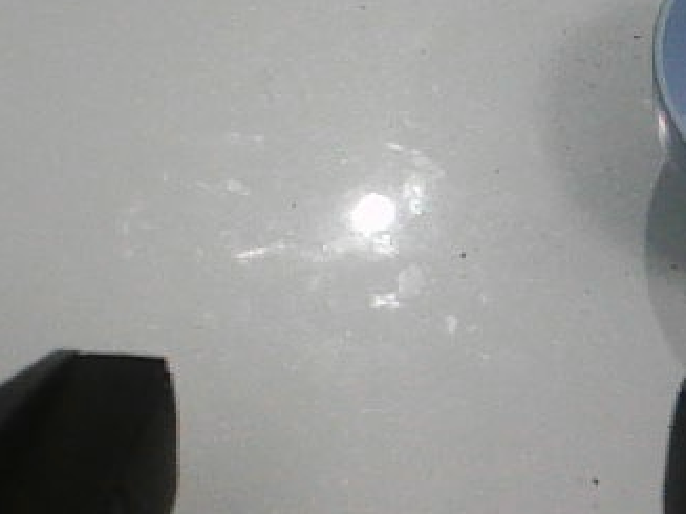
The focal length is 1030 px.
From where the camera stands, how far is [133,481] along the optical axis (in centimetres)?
9.9

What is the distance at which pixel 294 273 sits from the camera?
1.162ft

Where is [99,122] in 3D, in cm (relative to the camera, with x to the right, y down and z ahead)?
(-9.0, -5.0, 39.1)

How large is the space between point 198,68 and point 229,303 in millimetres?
103

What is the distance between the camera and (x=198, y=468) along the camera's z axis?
12.73 inches

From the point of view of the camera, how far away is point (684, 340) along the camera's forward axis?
1.097 feet

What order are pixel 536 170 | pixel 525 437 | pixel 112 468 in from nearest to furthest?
pixel 112 468 < pixel 525 437 < pixel 536 170

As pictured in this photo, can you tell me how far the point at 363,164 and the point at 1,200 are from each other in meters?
0.13

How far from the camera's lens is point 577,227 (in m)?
0.36

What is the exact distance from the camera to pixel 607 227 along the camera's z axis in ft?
1.17

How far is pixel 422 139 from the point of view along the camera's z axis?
378 millimetres

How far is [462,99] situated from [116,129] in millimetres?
130

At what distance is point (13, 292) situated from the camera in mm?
358

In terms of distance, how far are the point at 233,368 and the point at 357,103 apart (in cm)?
11.3

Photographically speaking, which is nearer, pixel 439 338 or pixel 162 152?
pixel 439 338

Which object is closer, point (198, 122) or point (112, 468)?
point (112, 468)

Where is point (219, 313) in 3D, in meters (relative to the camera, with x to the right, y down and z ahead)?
(-0.041, 0.019, 0.349)

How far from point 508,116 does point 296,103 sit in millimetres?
80

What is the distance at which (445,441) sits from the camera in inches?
12.71

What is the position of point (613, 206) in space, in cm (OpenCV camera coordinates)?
(9.7, -1.8, 36.1)

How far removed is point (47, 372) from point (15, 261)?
26.9 centimetres

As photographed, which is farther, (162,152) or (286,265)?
(162,152)

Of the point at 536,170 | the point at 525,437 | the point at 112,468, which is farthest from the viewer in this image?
the point at 536,170
